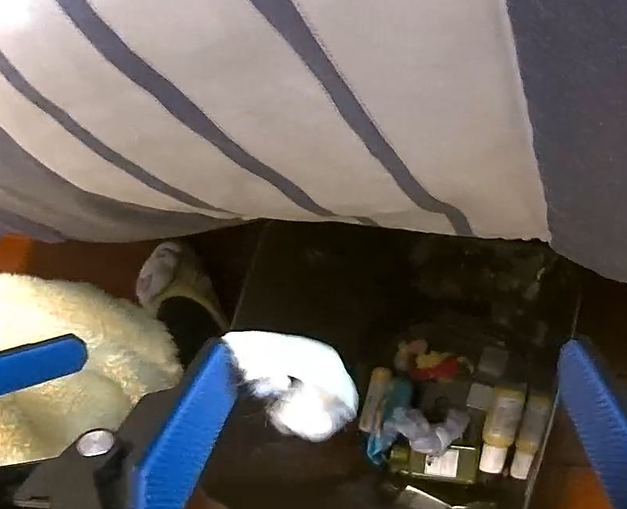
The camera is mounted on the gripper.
**Question:** For this image, determine the depth of the point at (402, 189). In centimetres, please.
**Answer:** 16.7 cm

**Question:** What distance is the point at (103, 317) from the camera at (centimetres)?
**Answer:** 39.7 cm

**Question:** Determine whether the point at (232, 29) or the point at (493, 166) is closer to the camera.
**Answer:** The point at (232, 29)

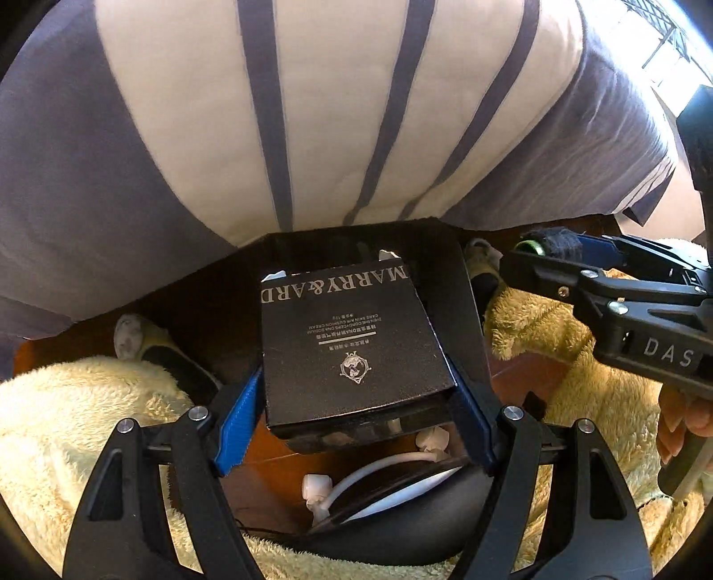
**Question:** For this image, determine the depth of the point at (354, 117). In centimetres, please.
**Answer:** 9.7 cm

**Question:** What distance is the point at (338, 239) from the camera at (centimetres)?
**Answer:** 23.6 cm

**Question:** Determine whether the point at (462, 134) or the point at (538, 321) is closer to the camera.
**Answer:** The point at (462, 134)

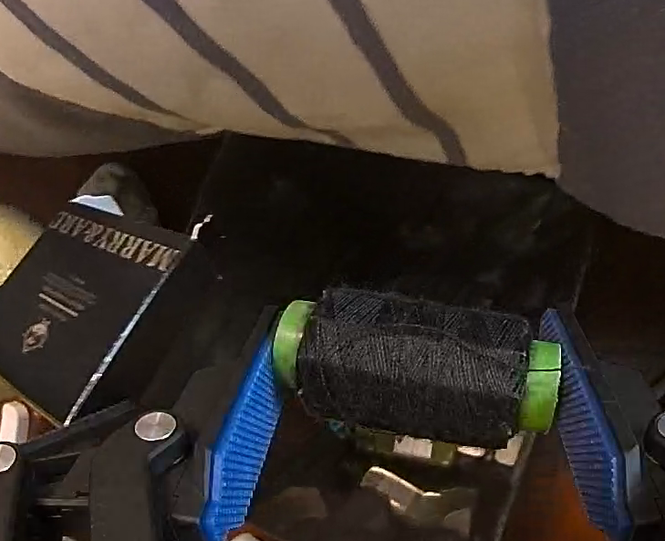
**Question:** For this image, determine the depth of the point at (50, 333). In centimetres, please.
**Answer:** 15.8 cm

**Question:** What distance is the point at (192, 122) from the camera at (centimetres)?
**Answer:** 23.1 cm

**Question:** Determine whether the point at (106, 224) or the point at (408, 449) is closer to the camera.
**Answer:** The point at (106, 224)

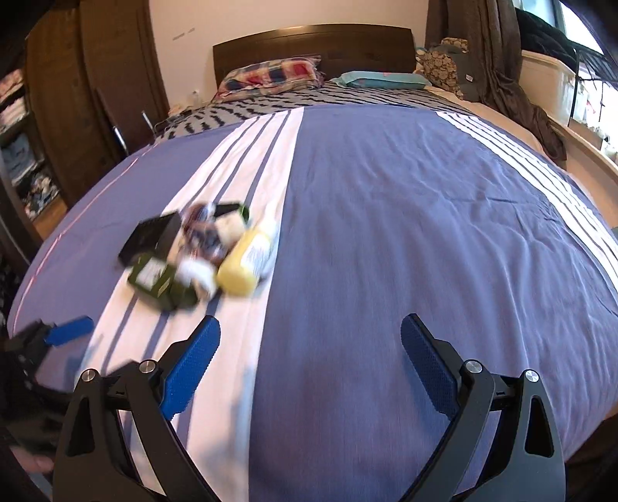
**Question:** For this image, determine the depth of the point at (420, 90). In centimetres, please.
**Answer:** 104.1 cm

**Question:** What distance is the point at (299, 386) from the camera at (centimetres)?
**Answer:** 12.4 cm

**Question:** Determine whether the point at (452, 304) or the point at (172, 374) is closer to the camera.
**Answer:** The point at (172, 374)

